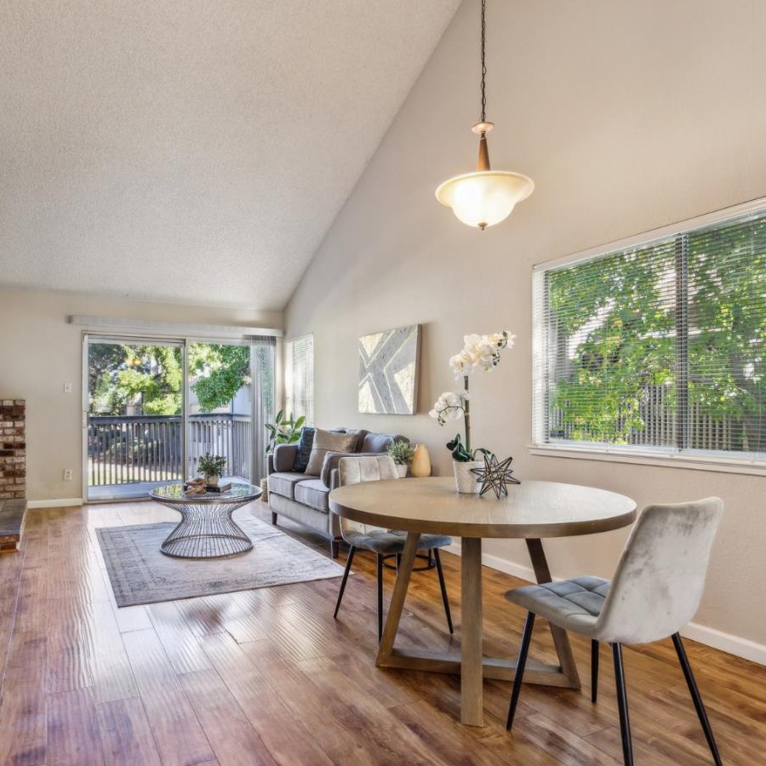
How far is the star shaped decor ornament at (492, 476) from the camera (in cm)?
247.7
